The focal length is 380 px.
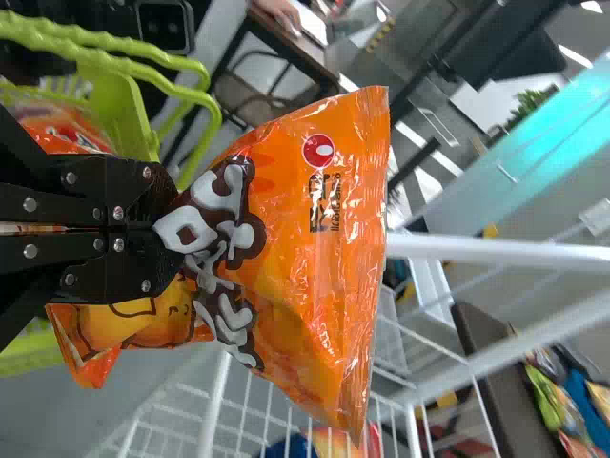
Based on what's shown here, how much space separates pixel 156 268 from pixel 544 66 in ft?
6.152

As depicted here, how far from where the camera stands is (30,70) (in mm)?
284

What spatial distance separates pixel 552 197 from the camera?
5.644 ft

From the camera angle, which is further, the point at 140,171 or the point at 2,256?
the point at 140,171

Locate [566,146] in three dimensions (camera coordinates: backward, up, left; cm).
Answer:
(-172.5, 37.3, -119.3)

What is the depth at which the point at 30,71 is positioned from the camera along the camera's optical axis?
0.285 m

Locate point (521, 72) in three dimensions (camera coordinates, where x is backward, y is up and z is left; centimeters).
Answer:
(-157.4, 65.6, -89.9)

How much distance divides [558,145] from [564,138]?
38 millimetres

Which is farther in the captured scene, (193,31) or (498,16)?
(498,16)

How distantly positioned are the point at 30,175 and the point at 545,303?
1.716m

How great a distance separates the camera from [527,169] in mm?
1840

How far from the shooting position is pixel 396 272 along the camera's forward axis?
7.951ft

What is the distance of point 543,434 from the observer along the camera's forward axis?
3.165 ft

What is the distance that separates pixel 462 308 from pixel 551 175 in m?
0.998

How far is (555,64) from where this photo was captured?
153.2 centimetres

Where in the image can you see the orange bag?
(305, 239)

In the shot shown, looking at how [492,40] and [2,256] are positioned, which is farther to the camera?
[492,40]

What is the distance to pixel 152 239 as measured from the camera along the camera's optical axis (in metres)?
0.134
